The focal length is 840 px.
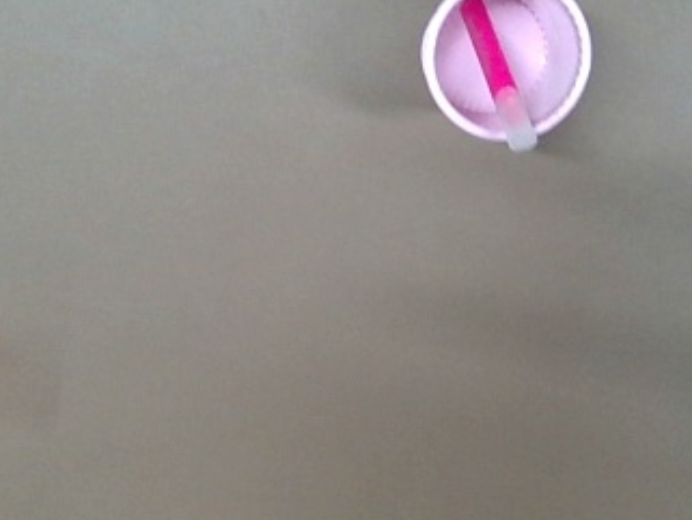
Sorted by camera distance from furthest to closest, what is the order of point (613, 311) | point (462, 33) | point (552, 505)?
1. point (552, 505)
2. point (613, 311)
3. point (462, 33)

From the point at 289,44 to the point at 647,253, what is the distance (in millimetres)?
280

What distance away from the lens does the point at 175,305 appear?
1.936 ft

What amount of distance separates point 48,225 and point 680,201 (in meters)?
0.430

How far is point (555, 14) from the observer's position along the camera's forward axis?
474mm

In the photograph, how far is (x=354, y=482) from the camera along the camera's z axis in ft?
2.036

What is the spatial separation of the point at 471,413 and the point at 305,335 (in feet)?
0.438

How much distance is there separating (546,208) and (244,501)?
0.310 metres

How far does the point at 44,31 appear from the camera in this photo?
0.546 m

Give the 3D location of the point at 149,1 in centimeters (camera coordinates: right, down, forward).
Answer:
(-12.3, -16.3, 53.9)

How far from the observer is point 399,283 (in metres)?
0.581

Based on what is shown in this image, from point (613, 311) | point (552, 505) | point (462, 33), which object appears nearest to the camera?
point (462, 33)

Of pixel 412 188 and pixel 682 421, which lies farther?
pixel 682 421

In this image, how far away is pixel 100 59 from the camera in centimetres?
55.0

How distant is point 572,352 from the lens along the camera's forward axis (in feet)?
1.932

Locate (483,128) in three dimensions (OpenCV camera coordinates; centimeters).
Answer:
(7.7, -7.2, 46.0)

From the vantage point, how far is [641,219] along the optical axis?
56.3 cm

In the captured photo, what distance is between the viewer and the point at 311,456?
0.616 meters

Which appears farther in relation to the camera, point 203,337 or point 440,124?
point 203,337

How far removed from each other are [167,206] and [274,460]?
20.1 centimetres

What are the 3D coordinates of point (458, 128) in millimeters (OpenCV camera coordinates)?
(75, -87, 553)

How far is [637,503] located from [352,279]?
279 mm

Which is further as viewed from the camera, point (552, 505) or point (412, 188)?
point (552, 505)
